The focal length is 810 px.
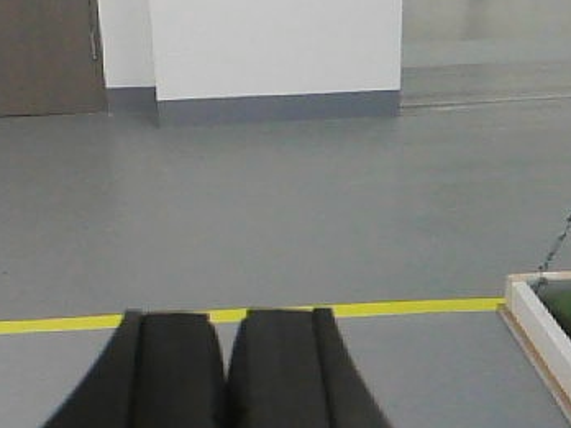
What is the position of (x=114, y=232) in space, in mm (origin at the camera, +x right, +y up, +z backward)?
(-492, -52, -2305)

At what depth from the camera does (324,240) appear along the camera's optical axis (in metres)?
2.239

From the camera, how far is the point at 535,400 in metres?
1.604

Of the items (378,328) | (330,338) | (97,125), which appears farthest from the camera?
(97,125)

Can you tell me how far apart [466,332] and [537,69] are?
6.048 ft

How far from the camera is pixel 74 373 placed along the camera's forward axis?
167.2cm

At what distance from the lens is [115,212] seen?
2440 millimetres

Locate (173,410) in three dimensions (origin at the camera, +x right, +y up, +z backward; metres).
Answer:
(-0.014, -0.024, -0.101)

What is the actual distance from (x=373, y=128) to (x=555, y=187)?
2.518ft

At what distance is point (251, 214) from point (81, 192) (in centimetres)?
58.9

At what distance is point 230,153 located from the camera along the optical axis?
9.424 ft

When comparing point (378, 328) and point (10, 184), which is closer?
point (378, 328)

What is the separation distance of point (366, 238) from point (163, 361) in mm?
2150

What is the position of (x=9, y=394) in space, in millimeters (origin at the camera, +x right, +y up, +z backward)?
(-557, -363, -1633)

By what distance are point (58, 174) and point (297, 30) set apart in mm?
1060

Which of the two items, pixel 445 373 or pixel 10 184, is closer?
pixel 445 373

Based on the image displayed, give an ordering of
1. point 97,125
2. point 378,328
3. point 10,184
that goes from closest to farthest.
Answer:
point 378,328, point 10,184, point 97,125

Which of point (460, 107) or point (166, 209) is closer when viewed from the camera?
point (166, 209)

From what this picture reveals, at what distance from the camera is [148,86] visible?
3.346 metres

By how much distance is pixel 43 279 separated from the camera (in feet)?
6.776

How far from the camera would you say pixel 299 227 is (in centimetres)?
231.8

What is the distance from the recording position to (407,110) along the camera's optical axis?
3268 millimetres

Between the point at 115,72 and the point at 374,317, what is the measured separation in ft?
6.191
